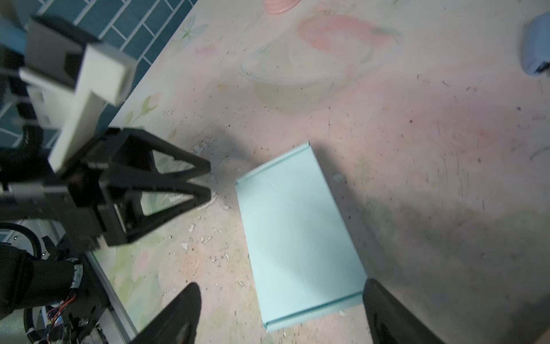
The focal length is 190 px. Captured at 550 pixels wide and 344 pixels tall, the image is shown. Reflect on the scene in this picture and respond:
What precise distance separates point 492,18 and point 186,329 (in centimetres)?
42.5

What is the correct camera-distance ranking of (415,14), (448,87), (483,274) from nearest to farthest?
(483,274) < (448,87) < (415,14)

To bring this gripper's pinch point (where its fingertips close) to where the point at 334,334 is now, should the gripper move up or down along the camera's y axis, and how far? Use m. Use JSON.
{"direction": "down", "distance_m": 0.093}

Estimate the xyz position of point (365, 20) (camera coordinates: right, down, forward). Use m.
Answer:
(0.138, -0.240, 0.313)

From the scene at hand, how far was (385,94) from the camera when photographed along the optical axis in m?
0.259

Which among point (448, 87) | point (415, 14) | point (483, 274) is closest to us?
point (483, 274)

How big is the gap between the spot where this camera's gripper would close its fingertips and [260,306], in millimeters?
113

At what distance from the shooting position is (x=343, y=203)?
0.231 m

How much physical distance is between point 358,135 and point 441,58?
139 millimetres

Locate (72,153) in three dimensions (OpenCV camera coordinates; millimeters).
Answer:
(-156, -19, 146)

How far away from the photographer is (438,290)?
177 mm

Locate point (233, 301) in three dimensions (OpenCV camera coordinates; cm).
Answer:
(-5.7, 13.9, 23.8)

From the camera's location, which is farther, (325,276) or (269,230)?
(269,230)

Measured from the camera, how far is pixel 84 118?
0.453 feet

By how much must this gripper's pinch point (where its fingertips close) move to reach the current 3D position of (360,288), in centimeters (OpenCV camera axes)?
(6.8, 3.5, 6.9)

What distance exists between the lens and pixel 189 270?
0.898 ft

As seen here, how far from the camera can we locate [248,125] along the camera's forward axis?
1.067 ft

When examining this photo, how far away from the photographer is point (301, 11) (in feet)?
1.234

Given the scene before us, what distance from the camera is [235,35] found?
42.8 centimetres

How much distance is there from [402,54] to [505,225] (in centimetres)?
22.5

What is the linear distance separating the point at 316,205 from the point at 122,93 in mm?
182

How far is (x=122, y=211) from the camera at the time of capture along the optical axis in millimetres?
156

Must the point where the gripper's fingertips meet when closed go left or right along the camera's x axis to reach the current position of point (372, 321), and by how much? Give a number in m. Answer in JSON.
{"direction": "right", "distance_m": 0.041}

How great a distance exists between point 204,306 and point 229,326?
0.043 meters

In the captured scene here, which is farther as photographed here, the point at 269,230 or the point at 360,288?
the point at 269,230

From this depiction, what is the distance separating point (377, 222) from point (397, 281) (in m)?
0.055

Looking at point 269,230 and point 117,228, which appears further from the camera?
point 269,230
